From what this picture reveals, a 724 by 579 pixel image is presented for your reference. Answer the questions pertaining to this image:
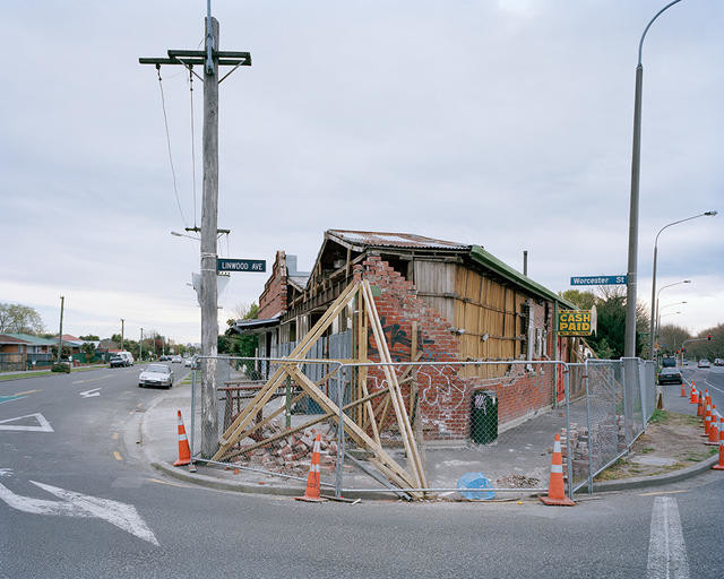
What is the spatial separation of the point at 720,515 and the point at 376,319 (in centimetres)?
573

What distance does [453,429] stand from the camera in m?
10.6

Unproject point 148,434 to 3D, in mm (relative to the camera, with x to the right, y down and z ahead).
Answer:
(-5146, 3508, 12797)

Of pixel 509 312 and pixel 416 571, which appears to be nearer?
pixel 416 571

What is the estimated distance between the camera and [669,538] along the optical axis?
5.41 metres

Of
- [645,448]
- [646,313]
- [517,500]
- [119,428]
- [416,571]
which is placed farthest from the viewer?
[646,313]

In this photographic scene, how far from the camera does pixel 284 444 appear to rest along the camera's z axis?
965 cm

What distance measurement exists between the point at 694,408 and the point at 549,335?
6455 millimetres

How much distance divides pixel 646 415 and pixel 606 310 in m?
27.0

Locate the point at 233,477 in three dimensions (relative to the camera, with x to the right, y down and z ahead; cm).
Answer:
(-198, 290, 817)

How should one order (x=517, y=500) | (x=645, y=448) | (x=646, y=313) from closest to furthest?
(x=517, y=500) → (x=645, y=448) → (x=646, y=313)

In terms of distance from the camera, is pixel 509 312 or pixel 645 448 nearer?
pixel 645 448

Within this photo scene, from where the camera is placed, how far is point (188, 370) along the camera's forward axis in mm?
59219

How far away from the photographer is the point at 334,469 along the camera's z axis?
845 cm

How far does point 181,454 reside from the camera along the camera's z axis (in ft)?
29.7

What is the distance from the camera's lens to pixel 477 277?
13.4 metres

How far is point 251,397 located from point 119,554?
6245 mm

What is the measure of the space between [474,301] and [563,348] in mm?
12353

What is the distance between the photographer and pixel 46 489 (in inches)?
284

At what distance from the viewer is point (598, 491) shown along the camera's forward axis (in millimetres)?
7668

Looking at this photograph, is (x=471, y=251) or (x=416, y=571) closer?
(x=416, y=571)

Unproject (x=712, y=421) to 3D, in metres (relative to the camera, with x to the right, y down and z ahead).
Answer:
(8.13, 3.06, 12.32)

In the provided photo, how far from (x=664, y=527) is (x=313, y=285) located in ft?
42.3
